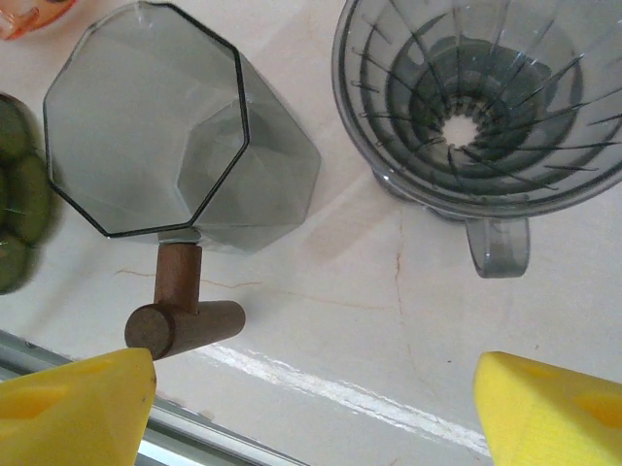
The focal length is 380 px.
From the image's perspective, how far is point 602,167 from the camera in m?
0.112

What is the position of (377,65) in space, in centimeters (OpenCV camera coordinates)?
(2.6, -6.4, 14.5)

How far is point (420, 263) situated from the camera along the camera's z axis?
199 millimetres

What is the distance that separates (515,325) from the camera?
0.187 meters

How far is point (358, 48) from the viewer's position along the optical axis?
0.136m

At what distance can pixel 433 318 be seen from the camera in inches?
7.70

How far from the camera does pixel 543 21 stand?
144 mm

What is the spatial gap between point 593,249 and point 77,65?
23.3 cm

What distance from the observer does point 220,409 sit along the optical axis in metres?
0.219

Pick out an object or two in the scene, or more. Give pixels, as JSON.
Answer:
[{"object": "octagonal dripper", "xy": [175, 146]}]

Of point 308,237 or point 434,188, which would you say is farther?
point 308,237

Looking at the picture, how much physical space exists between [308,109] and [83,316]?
0.192 metres

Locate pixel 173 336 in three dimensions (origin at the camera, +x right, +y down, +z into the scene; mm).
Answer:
(-46, 35, 128)

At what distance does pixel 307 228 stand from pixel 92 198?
0.112 metres

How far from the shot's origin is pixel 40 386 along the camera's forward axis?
0.233 feet

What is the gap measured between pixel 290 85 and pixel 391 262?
0.116 meters

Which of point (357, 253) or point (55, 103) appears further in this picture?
point (357, 253)

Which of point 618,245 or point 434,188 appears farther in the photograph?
point 618,245
